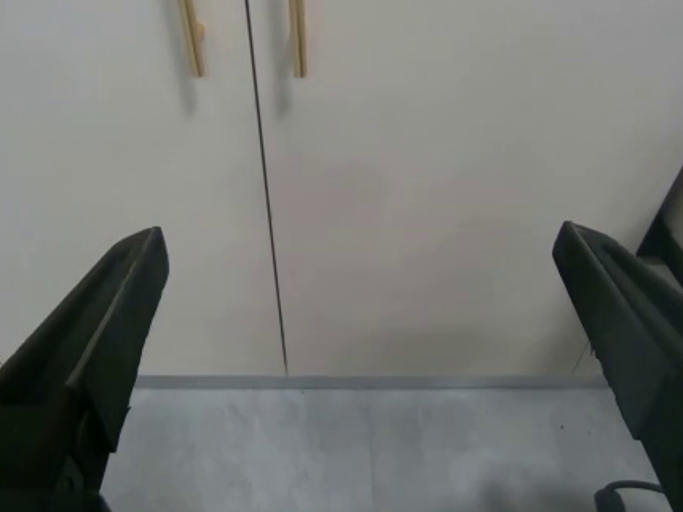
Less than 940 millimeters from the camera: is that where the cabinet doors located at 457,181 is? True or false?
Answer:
true
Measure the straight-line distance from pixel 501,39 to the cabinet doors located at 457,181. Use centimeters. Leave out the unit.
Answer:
13.9
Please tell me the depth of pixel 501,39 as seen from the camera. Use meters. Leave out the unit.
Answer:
0.421
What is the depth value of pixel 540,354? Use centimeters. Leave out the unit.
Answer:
72.4
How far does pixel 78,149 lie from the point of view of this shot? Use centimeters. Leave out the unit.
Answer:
47.0
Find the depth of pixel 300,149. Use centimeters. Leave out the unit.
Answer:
48.2
